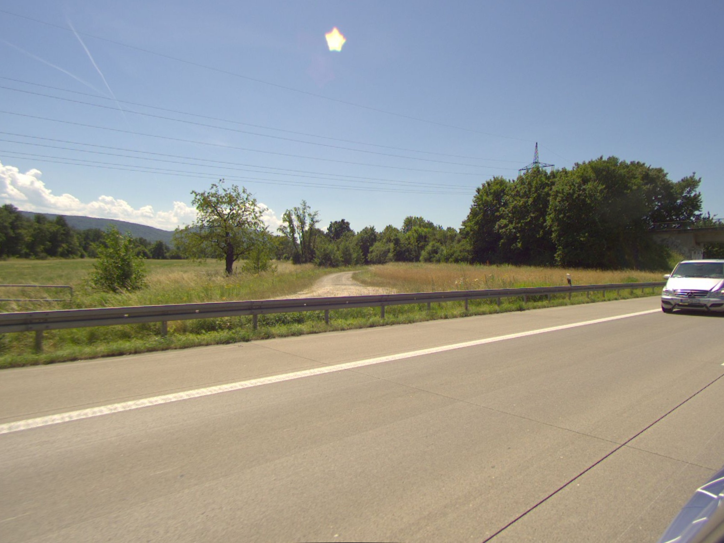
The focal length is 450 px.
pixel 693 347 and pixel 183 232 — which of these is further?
pixel 183 232

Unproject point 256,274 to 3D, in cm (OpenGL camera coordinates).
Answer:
(-749, -25, -3167)

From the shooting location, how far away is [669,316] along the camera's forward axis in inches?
539

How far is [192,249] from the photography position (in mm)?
45028

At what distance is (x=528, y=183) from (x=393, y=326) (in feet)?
223

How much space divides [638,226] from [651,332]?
54231 mm

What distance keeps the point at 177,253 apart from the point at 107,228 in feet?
78.2

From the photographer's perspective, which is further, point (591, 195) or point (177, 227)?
point (591, 195)

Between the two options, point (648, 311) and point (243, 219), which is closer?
point (648, 311)

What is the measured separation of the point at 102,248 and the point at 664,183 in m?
75.8

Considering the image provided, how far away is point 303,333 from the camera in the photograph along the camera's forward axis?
32.7 feet

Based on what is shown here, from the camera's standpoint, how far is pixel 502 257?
254 ft

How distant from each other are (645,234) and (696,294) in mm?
50475

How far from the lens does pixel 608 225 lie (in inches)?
2255

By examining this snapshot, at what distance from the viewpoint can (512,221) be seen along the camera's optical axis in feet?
236

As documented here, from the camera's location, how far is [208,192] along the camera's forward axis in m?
41.1

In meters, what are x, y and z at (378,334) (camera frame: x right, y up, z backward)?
(0.34, -1.33, -9.99)

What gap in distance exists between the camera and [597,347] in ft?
27.7

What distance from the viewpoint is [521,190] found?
73492 millimetres

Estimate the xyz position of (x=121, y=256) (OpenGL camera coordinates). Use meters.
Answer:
(-10.15, 0.62, -18.66)

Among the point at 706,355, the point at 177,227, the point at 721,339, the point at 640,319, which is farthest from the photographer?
the point at 177,227

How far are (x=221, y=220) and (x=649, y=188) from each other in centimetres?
6376

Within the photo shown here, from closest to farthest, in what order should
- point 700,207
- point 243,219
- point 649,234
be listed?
point 243,219, point 649,234, point 700,207
